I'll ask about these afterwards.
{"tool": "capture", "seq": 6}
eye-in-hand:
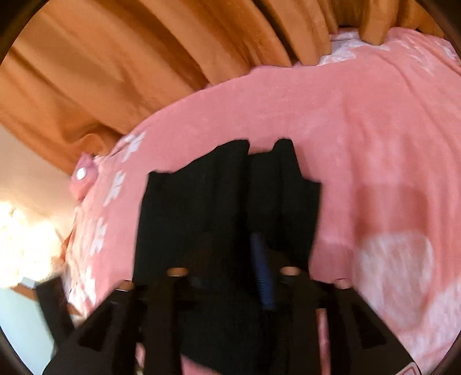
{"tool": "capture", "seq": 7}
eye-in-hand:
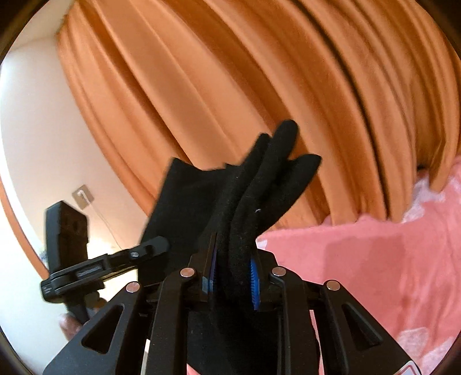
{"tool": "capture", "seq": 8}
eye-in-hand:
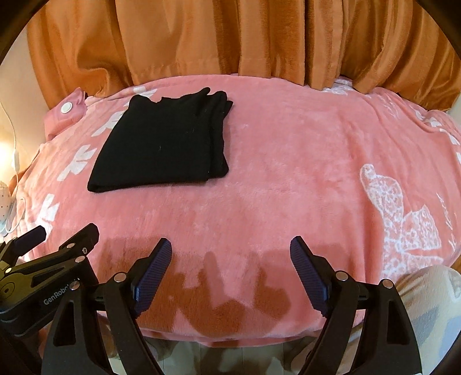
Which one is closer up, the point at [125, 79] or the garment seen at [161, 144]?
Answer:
the garment seen at [161, 144]
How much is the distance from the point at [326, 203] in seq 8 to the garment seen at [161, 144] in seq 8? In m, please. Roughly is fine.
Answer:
about 0.24 m
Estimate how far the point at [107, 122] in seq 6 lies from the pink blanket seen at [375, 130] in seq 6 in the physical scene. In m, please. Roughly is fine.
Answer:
about 0.61 m
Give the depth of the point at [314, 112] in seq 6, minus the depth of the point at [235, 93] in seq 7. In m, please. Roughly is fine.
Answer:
-0.20 m
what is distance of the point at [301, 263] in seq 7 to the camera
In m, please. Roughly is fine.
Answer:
about 0.46 m
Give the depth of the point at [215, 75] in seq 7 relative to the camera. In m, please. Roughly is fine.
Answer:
about 0.39 m
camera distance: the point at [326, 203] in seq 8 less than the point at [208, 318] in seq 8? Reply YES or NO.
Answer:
NO
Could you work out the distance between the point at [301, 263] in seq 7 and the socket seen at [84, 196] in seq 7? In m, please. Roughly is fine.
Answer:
about 1.19 m
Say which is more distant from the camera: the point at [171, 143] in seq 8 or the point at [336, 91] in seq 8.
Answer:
the point at [336, 91] in seq 8
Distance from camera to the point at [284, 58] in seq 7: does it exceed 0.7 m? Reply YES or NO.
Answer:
NO
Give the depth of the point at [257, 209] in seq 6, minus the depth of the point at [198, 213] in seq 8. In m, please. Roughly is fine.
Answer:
-0.03 m
